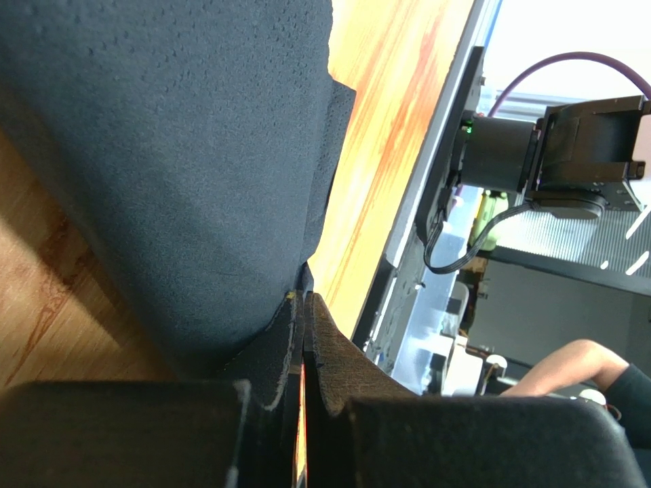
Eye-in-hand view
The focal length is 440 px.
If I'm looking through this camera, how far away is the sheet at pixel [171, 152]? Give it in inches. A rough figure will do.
approximately 3 in
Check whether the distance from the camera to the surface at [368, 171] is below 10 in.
yes
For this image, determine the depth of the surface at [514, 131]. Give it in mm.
approximately 373 mm
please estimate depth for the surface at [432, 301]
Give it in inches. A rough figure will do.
approximately 23 in
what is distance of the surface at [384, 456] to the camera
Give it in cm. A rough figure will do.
approximately 3 cm
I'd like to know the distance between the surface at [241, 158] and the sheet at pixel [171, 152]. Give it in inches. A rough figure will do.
approximately 1 in
